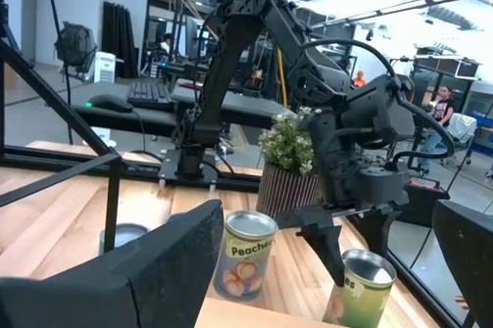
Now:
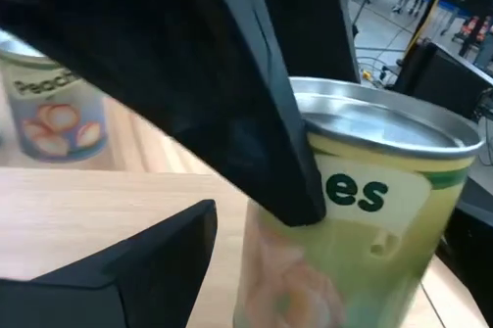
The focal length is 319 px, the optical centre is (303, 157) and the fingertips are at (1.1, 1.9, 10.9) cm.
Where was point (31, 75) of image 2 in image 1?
[242, 245]
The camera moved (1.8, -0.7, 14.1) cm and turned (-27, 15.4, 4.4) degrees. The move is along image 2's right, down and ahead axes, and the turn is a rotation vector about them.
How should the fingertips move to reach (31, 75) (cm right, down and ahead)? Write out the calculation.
Same point in image 1: (242, 245)
Lens distortion: small
Without the rotation = (242, 245) rotated by (27, -15.4, -4.4) degrees = (148, 100)
Parallax in x = 148 - 31 = 117 px
Pixels from centre = 148 - 303 = -155 px
Depth = (focal length × move right - pixels from centre × move ahead) / parallax = (319 × 1.8 - (-155) × 14.1) / 117 = (574.2 - (-2185.5)) / 117 = 2759.7 / 117 = 23.6 cm
Right of the camera ≈ -20.4 cm
Down from the camera ≈ -6.1 cm
Offset = (right, down, depth) - fingertips = (-20.4, -6.1, 23.6) - (1.1, 1.9, 10.9) = (-21.5, -8.0, 12.7) cm
Would closing now pinch that exact spot? no
